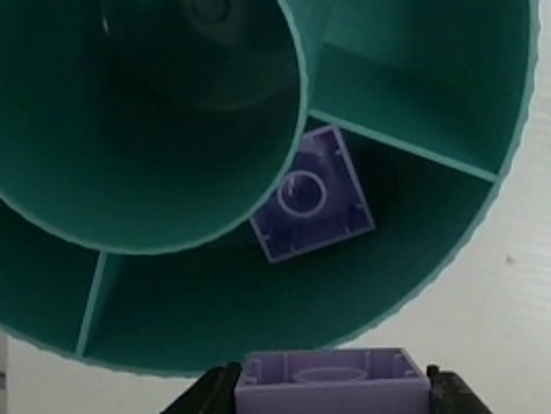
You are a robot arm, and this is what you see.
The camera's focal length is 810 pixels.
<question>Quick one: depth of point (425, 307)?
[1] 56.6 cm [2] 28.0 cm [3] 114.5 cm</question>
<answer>[2] 28.0 cm</answer>
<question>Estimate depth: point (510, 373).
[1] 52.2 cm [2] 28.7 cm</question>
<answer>[2] 28.7 cm</answer>
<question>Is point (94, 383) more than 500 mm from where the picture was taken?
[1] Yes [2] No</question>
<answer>[2] No</answer>
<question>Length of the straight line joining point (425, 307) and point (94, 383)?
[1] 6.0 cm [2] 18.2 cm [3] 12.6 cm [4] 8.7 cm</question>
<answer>[3] 12.6 cm</answer>
